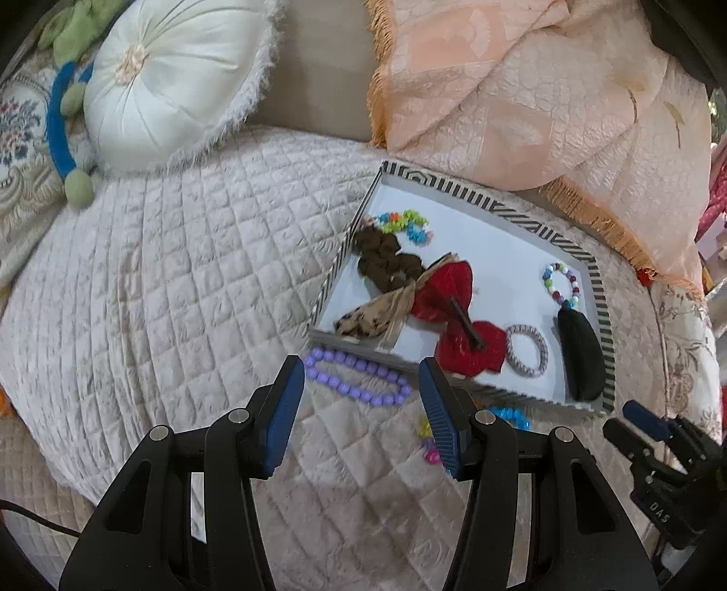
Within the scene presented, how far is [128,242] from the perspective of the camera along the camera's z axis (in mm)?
248

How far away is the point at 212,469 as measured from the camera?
2.11 inches

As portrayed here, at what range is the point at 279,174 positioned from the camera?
1.083 feet

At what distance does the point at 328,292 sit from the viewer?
23.4 centimetres

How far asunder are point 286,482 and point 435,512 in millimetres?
119

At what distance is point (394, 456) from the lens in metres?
0.190

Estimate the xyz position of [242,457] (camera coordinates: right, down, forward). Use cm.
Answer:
(-3.3, 4.4, 6.4)

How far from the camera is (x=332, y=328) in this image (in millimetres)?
234

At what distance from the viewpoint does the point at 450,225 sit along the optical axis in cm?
31.4

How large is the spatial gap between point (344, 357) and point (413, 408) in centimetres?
7.0

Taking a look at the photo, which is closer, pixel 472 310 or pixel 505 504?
pixel 505 504

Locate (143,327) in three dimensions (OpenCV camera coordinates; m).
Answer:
(-0.205, 0.027, 0.207)

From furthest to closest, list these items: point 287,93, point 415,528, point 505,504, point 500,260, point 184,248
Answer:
point 287,93, point 500,260, point 184,248, point 415,528, point 505,504

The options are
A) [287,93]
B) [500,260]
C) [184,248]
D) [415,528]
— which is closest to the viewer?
[415,528]

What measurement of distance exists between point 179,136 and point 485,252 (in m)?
0.420

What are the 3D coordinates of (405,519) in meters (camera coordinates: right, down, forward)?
(0.035, 0.169, 0.164)

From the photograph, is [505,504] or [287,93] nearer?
[505,504]

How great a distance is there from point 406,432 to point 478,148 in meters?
0.373

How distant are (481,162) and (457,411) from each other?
1.259 feet

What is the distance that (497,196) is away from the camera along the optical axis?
1.231 feet

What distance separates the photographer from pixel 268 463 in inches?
2.62

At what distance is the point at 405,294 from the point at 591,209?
0.390m

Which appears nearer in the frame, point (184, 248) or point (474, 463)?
point (474, 463)
